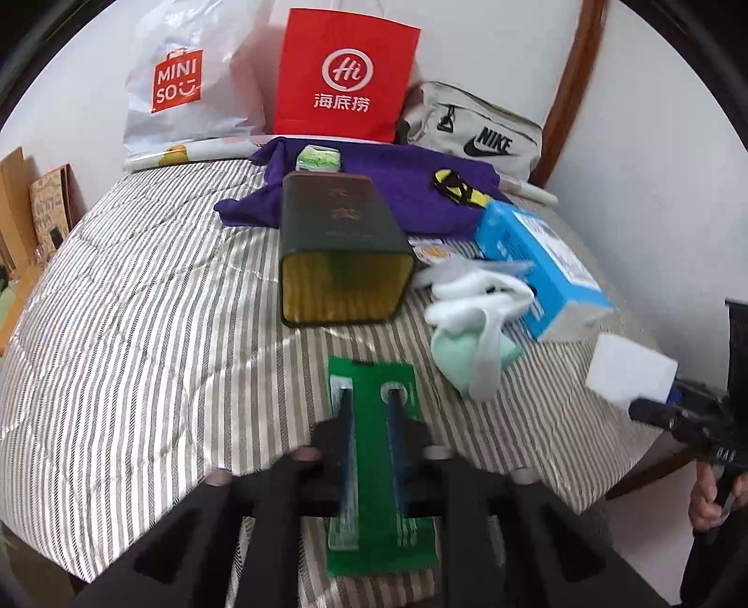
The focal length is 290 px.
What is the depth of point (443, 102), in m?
0.419
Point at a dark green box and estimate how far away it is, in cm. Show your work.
Location: (343, 220)
Edges: (279, 249), (412, 249)
Size in the image = 412 − 279 = 133 px
True size ≈ 7.4 cm
Depth = focal length × true size ÷ size in the image = 290 × 7.4 ÷ 133 = 16.1 cm
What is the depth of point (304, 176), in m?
0.206
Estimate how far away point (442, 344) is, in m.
0.187
